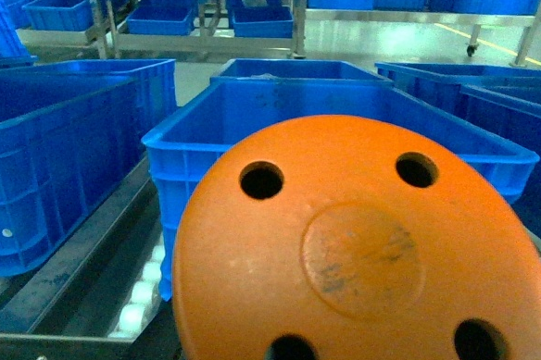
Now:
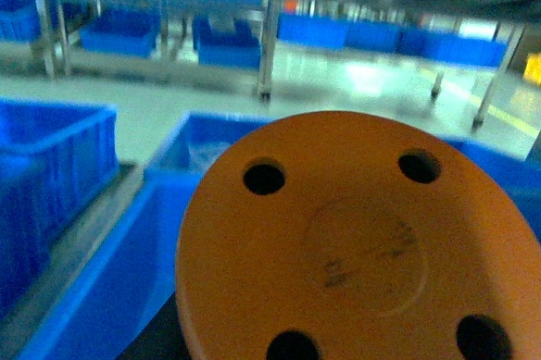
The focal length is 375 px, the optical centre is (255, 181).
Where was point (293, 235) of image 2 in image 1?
moved
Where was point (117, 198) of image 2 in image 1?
hidden
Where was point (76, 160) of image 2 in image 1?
[151, 93]
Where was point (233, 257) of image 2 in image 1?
moved
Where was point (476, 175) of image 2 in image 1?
on the gripper
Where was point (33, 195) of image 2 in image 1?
[131, 103]
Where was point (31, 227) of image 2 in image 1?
[131, 127]
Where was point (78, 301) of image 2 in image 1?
[188, 111]
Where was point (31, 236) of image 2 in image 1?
[131, 133]
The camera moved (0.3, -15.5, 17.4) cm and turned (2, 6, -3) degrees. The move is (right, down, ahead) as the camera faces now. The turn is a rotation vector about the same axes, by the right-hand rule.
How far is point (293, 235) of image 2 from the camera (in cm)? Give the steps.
Same point in image 1: it moved, so can't triangulate
Estimated depth ≈ 7.7 cm
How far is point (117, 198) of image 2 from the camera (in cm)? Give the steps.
Same point in image 1: hidden, so can't triangulate
Estimated depth ≈ 74.5 cm
